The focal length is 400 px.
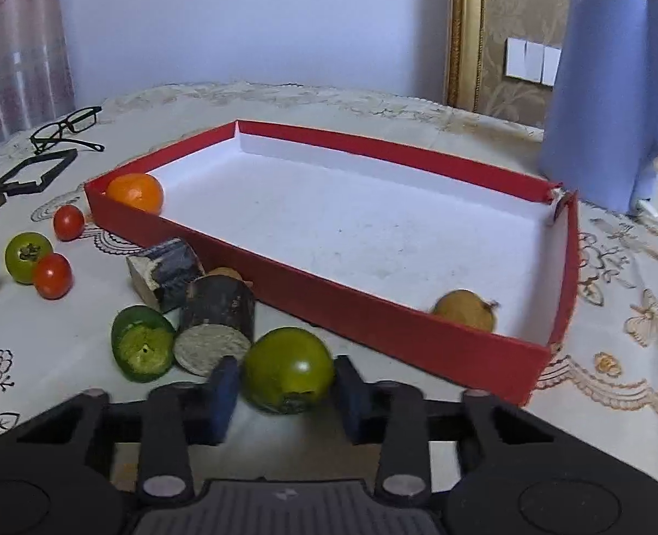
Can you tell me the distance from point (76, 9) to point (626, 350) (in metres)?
1.58

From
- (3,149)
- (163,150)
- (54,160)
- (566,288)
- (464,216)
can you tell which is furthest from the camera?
(3,149)

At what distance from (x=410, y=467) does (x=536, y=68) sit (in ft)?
3.17

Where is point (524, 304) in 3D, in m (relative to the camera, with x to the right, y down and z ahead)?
(0.114, 0.021, 0.217)

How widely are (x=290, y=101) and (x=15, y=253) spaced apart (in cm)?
49.1

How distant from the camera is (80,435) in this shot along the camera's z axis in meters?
0.06

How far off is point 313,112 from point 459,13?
19.74 inches

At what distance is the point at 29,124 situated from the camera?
105.6 cm

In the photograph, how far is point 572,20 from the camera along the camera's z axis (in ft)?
1.02

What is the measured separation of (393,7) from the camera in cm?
85.3

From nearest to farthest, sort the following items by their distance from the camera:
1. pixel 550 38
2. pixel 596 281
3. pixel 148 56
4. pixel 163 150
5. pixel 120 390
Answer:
pixel 120 390
pixel 596 281
pixel 163 150
pixel 550 38
pixel 148 56

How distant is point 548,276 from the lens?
0.23 meters

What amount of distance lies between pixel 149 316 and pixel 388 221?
18.3 cm

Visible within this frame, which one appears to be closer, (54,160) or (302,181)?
(302,181)

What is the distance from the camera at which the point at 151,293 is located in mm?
186

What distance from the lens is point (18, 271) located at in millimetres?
202

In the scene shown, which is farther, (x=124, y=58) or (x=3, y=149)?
(x=124, y=58)

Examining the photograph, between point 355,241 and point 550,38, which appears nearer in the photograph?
point 355,241

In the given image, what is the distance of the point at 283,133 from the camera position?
14.99 inches

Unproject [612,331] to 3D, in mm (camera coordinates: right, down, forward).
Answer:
(170, 37, 198)

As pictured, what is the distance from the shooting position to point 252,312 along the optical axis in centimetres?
17.6

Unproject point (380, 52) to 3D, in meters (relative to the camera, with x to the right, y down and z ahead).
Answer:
(0.141, -0.541, 0.925)

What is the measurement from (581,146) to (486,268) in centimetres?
22.0
